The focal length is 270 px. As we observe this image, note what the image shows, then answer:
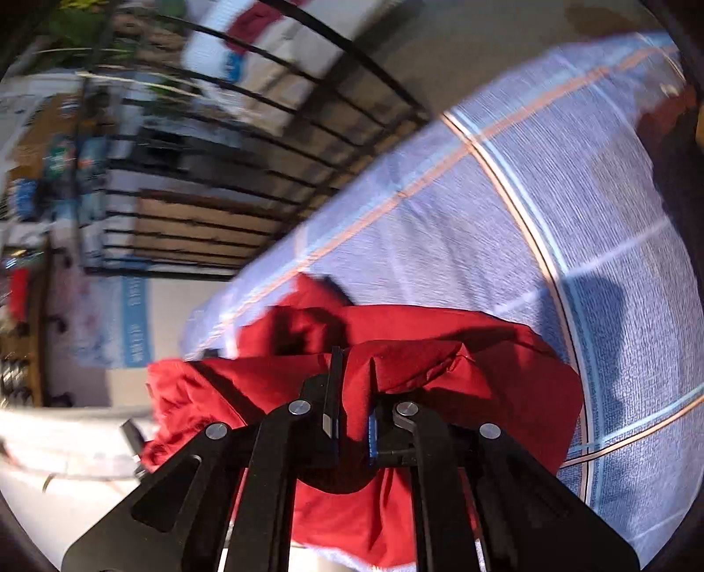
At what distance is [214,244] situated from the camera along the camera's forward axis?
104.4 cm

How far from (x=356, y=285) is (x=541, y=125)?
28.0 cm

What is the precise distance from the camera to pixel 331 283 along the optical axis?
0.365 m

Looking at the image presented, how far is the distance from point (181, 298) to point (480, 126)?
52.99 inches

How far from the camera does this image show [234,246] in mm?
1106

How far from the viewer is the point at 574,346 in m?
0.150

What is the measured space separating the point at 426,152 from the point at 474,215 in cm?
9.5

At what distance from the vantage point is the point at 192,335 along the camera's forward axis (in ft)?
2.741

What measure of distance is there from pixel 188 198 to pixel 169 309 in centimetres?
59.3

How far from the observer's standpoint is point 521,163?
0.189m

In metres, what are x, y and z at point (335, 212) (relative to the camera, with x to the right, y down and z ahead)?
(-0.017, -0.101, 0.371)

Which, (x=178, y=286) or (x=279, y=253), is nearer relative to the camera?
(x=279, y=253)

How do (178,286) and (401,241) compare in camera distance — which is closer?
(401,241)

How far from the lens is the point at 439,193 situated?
0.846ft

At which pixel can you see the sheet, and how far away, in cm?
[506,229], 20.5 cm

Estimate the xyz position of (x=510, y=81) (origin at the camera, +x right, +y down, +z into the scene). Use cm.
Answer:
(17.0, -21.2, 18.4)

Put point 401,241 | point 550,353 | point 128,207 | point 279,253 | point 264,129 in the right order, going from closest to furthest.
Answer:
point 550,353 < point 401,241 < point 279,253 < point 128,207 < point 264,129

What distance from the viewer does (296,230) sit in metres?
0.443
